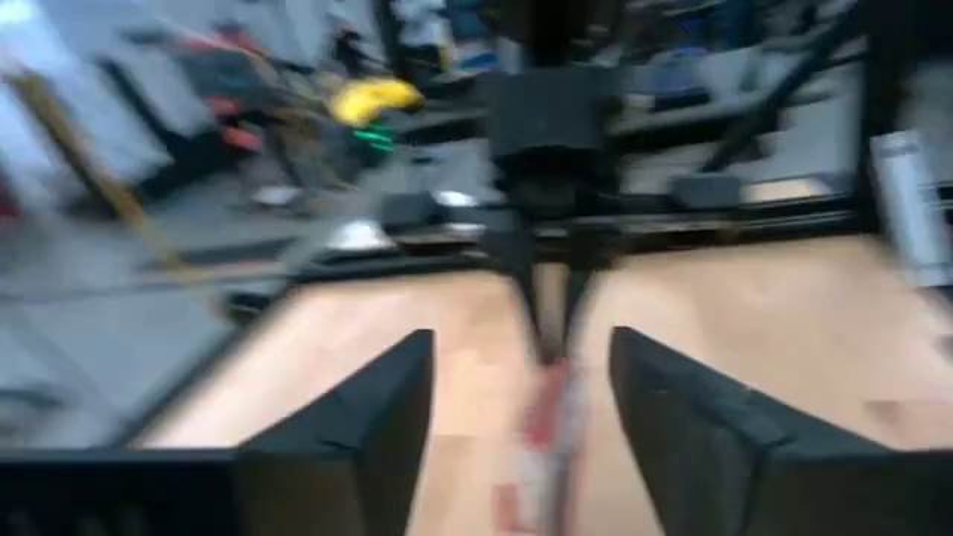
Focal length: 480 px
I need to line up with the red packet at pixel [550, 434]. How far sideways? Answer: Right: 1.7 cm
How far must the end effector move forward until its tips are level with the red packet at pixel [550, 434]? Answer: 5.9 cm
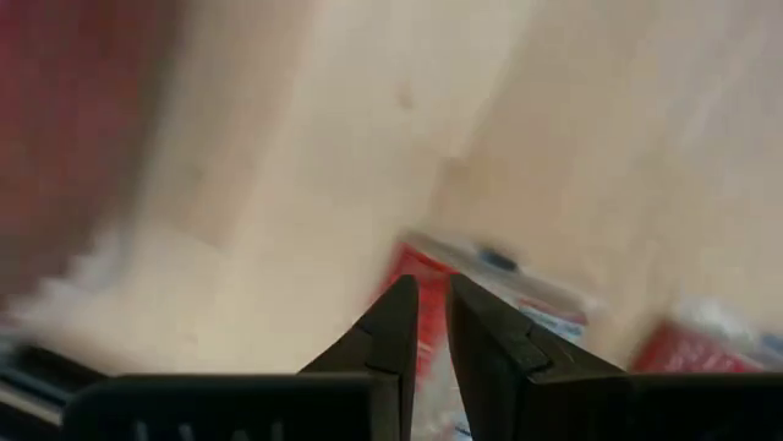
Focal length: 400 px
I need to line up with the grey-blue packet at pixel [537, 305]. How far sideways? Answer: Right: 6.5 cm
How far must the end effector move forward until its tips are level with the grey-blue packet at pixel [537, 305]? Answer: 8.5 cm
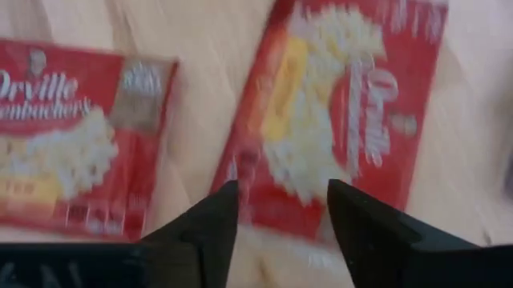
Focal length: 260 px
I need to line up with the bag at pixel [341, 112]. How far sideways? Answer: Right: 3.6 cm
How far must the end effector move forward until its tips are level with the bag at pixel [341, 112]? Answer: 4.7 cm
